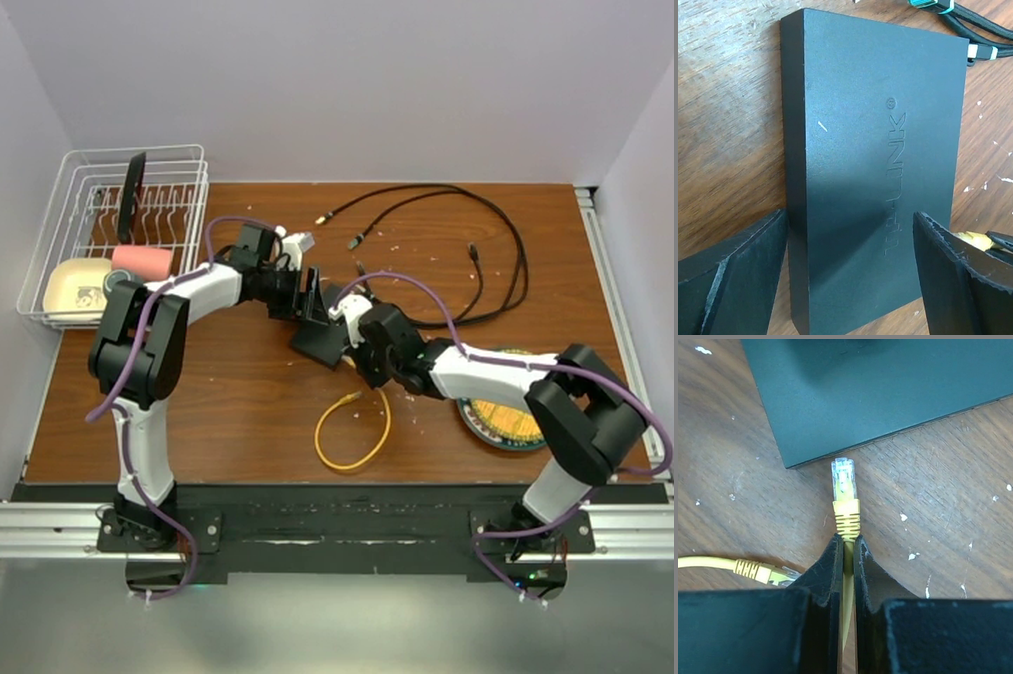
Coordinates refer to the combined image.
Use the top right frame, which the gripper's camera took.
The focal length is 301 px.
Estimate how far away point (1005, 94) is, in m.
0.241
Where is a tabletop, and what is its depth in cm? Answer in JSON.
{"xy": [692, 95], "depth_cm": 11.8}
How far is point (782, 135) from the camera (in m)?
0.143
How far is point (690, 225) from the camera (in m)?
0.129
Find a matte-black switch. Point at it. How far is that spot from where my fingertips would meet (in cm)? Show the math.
Where the fingertips would meet: at (849, 216), depth: about 14.8 cm
Matte-black switch: at (869, 180), depth: about 14.4 cm
Ahead = object depth - fingertip depth = 14.4 - 14.8 = -0.4 cm
Right of the fingertips: about 1.0 cm
Down from the fingertips: about -1.8 cm
Distance = sqrt(ahead^2 + right^2 + down^2) = sqrt((-0.4)^2 + 1.0^2 + (-1.8)^2) = 2.1 cm
